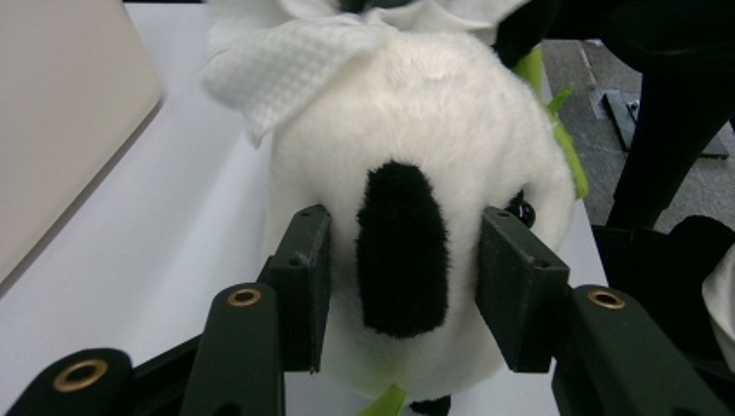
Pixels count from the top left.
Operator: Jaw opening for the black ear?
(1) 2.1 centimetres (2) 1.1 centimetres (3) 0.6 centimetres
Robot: 1
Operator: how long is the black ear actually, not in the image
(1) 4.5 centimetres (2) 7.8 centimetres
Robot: 1
